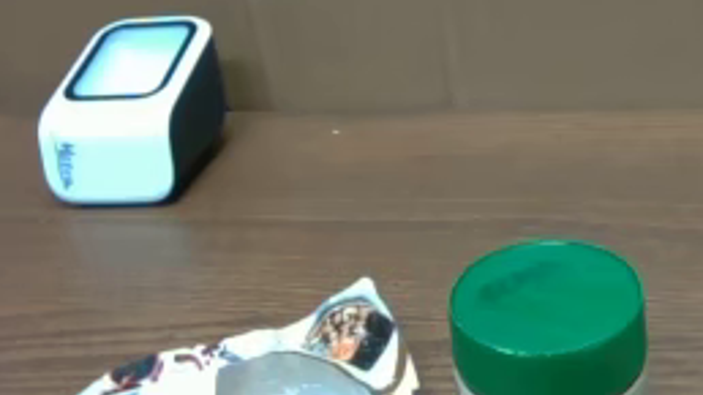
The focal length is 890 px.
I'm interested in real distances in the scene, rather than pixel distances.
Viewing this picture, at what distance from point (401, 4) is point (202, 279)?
250 millimetres

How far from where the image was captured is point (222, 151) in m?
0.65

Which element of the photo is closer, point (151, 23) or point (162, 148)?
point (162, 148)

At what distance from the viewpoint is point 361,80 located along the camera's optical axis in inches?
26.42

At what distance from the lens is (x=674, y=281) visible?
1.393 ft

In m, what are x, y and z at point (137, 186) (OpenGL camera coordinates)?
(-0.131, 0.008, -0.582)

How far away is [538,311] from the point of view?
0.29 metres

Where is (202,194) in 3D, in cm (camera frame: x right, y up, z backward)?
(-9.3, 0.3, -59.4)

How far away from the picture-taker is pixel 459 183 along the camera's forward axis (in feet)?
1.81

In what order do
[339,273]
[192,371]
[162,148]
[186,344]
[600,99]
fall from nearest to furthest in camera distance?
[192,371] → [186,344] → [339,273] → [162,148] → [600,99]

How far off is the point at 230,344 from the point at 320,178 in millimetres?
210

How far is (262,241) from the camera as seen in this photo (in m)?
0.53

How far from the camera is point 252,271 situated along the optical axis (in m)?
0.50

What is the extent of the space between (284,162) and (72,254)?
0.486ft

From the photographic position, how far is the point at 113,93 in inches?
23.23

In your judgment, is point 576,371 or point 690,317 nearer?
point 576,371

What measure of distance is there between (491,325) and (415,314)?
0.16m

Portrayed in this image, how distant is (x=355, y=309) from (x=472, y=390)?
0.349 ft

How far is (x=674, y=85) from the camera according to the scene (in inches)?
23.13

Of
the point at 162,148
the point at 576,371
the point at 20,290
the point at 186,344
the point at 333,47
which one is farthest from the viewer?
the point at 333,47

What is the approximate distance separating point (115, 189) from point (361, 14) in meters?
0.21

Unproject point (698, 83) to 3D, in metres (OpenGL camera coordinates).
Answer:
(0.240, 0.079, -0.580)
